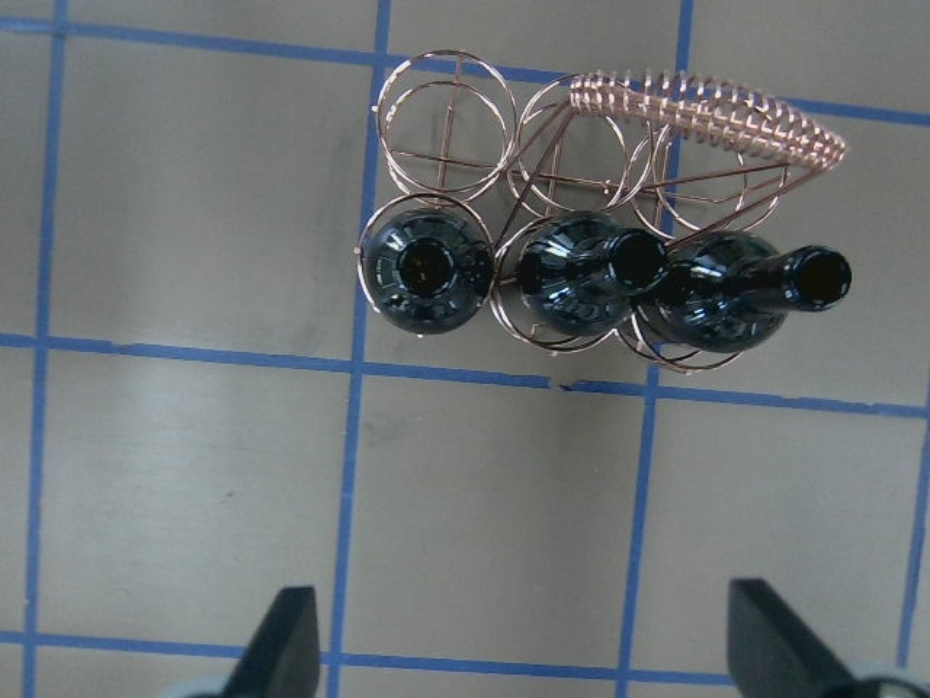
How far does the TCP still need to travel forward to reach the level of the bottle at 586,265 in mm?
Around 181 mm forward.

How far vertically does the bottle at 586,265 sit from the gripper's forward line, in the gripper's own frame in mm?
Looks like 84 mm up.

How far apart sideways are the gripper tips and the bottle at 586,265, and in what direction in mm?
Estimate: 46 mm right.

